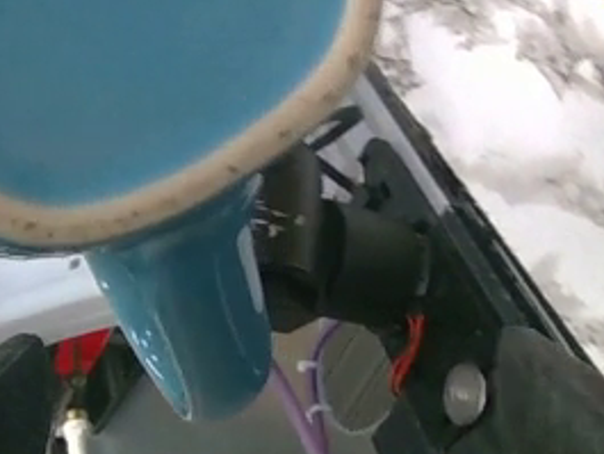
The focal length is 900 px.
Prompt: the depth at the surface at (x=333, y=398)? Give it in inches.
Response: 21.4 inches

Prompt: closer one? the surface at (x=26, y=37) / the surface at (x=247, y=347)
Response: the surface at (x=26, y=37)

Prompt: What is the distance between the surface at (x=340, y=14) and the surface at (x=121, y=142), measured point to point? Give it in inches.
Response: 1.0 inches

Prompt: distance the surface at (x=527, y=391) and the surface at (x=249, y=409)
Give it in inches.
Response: 20.7 inches

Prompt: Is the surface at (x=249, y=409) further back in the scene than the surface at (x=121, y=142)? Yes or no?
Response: yes

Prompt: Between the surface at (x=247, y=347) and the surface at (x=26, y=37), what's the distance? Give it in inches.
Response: 2.3 inches

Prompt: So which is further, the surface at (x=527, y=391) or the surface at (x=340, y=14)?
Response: the surface at (x=527, y=391)

